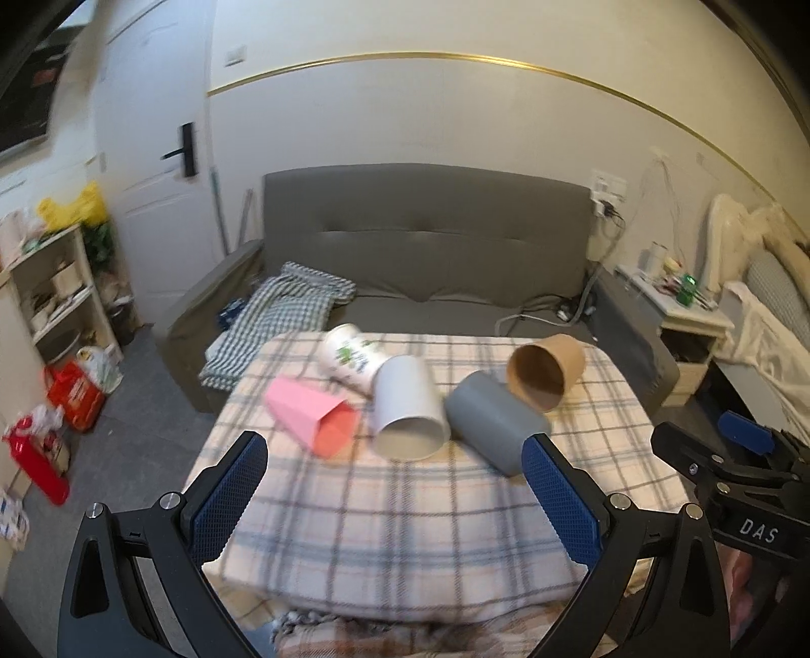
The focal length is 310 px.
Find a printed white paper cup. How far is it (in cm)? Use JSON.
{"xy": [350, 357], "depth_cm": 36.1}
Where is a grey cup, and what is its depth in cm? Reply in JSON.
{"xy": [485, 414], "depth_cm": 28.5}
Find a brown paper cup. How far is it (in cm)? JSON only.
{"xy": [544, 368], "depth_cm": 39.3}
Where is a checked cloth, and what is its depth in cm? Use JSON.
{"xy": [364, 535], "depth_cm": 23.7}
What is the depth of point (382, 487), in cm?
28.0
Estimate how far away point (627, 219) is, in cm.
89.7
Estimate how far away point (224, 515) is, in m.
0.070
